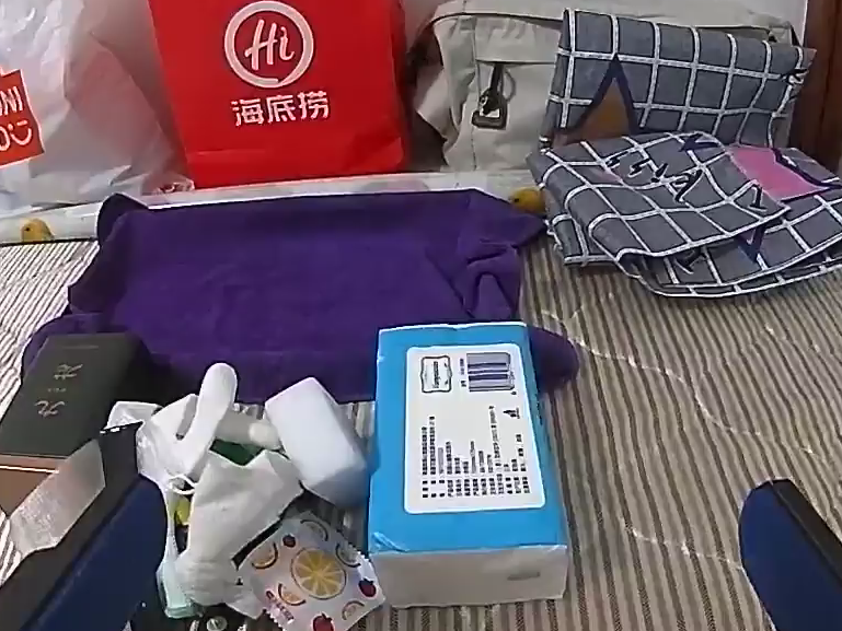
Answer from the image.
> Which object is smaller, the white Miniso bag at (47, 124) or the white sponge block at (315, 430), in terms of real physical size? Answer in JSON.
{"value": "white sponge block"}
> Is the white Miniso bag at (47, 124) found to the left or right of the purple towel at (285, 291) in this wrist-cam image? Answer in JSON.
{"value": "left"}
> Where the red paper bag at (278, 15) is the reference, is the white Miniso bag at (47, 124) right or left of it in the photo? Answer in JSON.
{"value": "left"}
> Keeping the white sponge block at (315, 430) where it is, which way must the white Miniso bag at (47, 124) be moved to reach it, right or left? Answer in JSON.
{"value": "right"}
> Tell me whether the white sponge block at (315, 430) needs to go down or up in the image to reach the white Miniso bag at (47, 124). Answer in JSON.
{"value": "up"}
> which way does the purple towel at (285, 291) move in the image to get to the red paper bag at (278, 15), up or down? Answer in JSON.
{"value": "up"}
